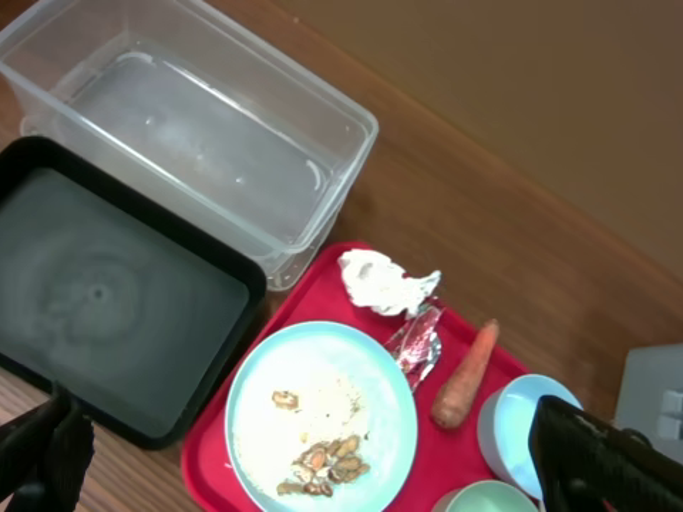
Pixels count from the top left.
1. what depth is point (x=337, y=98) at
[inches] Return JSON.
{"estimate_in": 18}
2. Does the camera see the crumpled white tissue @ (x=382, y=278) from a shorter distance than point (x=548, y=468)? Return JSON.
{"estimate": false}
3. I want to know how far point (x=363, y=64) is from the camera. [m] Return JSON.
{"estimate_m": 0.65}
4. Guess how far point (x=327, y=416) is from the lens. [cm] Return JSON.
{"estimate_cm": 44}
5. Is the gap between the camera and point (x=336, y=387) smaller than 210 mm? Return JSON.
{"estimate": false}
